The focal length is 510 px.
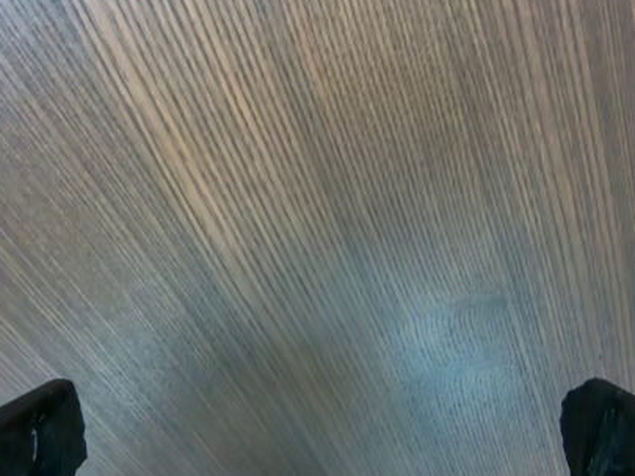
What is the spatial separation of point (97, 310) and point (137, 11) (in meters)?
0.112

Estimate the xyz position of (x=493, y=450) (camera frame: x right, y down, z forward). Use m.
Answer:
(0.086, 0.104, 0.249)

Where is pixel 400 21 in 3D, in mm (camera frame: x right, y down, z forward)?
(24, -64, 147)

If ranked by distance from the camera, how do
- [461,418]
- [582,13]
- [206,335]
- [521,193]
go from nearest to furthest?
[582,13], [521,193], [206,335], [461,418]

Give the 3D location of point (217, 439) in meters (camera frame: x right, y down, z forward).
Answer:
(-0.046, 0.093, 0.238)

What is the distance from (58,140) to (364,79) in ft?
0.324

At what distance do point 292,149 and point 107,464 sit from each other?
0.183 meters

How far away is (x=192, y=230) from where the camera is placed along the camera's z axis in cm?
18.1

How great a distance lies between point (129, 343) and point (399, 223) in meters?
0.118

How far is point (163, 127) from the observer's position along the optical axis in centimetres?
16.2

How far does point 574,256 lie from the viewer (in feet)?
0.625

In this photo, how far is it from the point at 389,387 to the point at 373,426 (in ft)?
0.086

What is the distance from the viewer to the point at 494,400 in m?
0.230

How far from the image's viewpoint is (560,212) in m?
0.181

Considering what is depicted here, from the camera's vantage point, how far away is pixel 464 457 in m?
0.251

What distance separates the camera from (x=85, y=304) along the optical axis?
0.646 feet

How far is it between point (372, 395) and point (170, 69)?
157mm

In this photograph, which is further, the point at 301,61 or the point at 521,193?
the point at 521,193

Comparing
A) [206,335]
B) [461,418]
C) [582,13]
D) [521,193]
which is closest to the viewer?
[582,13]

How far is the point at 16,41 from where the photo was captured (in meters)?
0.148

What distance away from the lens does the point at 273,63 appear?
0.500ft

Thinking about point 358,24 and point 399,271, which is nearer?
point 358,24
